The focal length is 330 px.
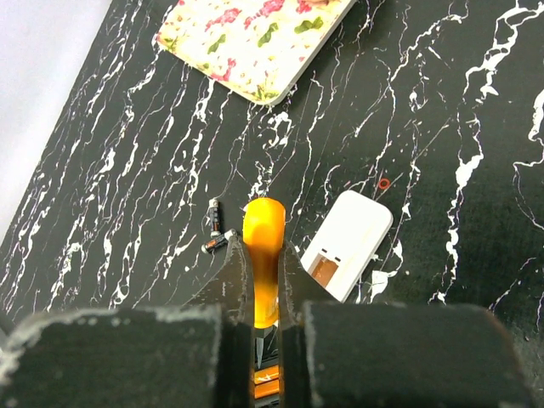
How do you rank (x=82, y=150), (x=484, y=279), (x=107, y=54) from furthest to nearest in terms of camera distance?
(x=107, y=54) > (x=82, y=150) > (x=484, y=279)

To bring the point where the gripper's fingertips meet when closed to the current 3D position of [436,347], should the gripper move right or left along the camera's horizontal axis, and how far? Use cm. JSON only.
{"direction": "right", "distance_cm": 1.7}

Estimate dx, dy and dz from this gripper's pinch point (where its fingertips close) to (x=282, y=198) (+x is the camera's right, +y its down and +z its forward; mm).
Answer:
(9, -29, 184)

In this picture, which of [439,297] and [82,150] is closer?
[439,297]

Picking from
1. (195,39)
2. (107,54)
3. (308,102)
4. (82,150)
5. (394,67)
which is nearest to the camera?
(394,67)

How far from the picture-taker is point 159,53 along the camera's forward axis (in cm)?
53.0

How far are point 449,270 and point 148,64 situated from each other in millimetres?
526

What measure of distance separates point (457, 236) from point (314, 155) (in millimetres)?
148

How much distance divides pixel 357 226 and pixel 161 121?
13.28 inches

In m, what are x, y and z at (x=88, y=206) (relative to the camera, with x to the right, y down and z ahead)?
(-0.286, -0.001, 0.507)

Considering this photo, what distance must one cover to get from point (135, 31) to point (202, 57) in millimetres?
225

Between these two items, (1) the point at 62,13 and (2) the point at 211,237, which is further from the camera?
(1) the point at 62,13

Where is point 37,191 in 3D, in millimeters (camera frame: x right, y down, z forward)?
(-438, -29, 607)

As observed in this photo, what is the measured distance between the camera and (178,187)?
0.416 metres

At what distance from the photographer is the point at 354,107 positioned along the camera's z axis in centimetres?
32.1

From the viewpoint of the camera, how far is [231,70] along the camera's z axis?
42.2 cm

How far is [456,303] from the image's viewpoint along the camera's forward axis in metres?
0.235

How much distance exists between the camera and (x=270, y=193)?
34.3 cm

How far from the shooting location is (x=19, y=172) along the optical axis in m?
0.641

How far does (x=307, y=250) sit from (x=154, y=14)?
529 mm

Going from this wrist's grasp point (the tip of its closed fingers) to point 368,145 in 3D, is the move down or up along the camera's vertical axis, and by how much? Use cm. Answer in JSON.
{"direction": "up", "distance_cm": 7.6}

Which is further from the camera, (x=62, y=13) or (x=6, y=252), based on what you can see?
(x=62, y=13)

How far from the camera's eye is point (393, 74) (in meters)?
0.310

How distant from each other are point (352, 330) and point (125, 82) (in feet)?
2.053

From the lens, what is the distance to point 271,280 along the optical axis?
13.7 cm

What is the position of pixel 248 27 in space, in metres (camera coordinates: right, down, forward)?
(-0.035, -0.233, 0.428)

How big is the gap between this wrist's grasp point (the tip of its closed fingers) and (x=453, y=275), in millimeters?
163
